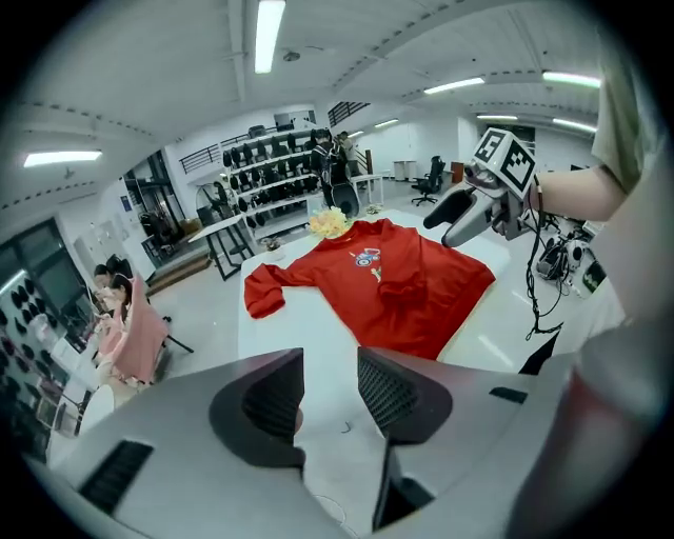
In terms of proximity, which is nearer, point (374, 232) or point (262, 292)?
point (262, 292)

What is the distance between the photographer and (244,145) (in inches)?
78.73

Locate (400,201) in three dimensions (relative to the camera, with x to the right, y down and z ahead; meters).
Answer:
(1.722, -1.758, 3.733)

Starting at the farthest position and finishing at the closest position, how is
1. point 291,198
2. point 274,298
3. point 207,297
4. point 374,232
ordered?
point 291,198
point 207,297
point 374,232
point 274,298

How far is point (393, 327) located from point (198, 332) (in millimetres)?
2030

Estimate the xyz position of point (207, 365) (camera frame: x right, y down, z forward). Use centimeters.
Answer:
(-110.8, 85.0, 105.4)

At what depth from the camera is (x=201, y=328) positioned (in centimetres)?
140.4

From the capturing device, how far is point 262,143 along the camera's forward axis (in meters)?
2.126

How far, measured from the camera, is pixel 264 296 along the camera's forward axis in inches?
13.77

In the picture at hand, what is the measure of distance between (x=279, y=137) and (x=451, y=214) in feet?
10.247

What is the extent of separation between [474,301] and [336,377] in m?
0.299

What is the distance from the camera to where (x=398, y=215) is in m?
0.721

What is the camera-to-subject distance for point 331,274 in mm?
417

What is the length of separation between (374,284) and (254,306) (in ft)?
0.908

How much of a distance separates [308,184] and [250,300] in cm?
323.8

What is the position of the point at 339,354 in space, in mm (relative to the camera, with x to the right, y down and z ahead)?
(10, 141, 246)

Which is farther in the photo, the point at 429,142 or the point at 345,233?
the point at 429,142

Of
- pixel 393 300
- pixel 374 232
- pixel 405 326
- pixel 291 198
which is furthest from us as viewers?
pixel 291 198

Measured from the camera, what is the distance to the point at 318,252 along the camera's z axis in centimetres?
52.8

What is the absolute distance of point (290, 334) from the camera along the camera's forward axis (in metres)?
0.293

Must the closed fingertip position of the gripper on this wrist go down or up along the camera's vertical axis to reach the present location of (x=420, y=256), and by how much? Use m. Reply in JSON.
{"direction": "up", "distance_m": 0.088}

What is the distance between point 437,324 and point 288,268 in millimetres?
407

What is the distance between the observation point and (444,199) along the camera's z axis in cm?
23.0

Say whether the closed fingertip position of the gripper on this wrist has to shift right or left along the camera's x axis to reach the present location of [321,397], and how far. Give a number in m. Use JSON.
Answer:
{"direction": "left", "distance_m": 0.025}

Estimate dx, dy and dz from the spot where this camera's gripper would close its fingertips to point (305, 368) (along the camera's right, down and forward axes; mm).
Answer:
(-53, 109, 123)

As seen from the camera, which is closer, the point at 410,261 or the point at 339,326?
the point at 339,326

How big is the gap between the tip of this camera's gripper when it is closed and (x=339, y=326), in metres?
0.188
